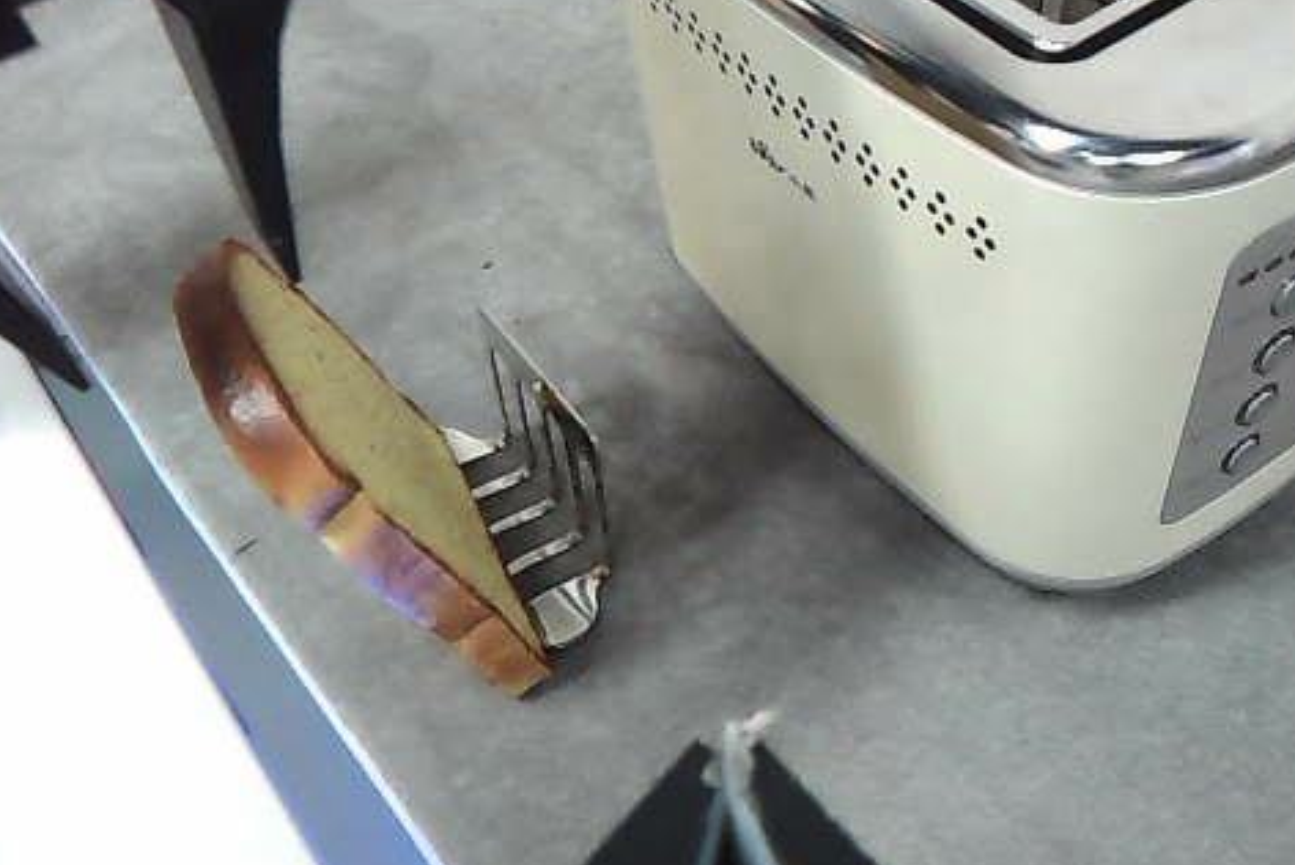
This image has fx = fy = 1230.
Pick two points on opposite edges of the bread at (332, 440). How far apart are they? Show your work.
True size ≈ 14.9 cm
Opposite edges: (179, 287), (545, 654)
Size in pixels = sqrt((545 - 179)^2 + (654 - 287)^2) = 518 px
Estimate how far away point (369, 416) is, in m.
0.36
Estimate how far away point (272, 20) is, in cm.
28.4
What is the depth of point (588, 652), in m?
0.41
